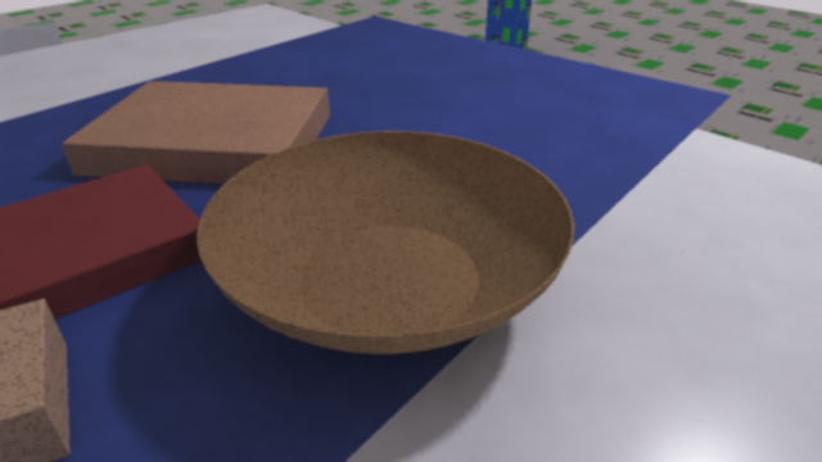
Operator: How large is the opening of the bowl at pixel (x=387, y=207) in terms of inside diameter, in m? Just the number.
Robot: 0.164
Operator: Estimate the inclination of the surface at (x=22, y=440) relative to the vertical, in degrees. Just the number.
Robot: 0
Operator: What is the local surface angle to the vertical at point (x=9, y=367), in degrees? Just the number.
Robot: 90
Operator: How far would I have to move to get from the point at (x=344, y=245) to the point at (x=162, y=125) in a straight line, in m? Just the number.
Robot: 0.178
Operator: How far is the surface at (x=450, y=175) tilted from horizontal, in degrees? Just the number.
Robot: 47
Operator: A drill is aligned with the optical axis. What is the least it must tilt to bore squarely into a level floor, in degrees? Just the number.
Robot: 56
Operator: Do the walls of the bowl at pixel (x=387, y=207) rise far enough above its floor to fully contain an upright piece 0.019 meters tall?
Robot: Yes
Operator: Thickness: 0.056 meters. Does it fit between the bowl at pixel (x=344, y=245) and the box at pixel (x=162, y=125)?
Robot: No
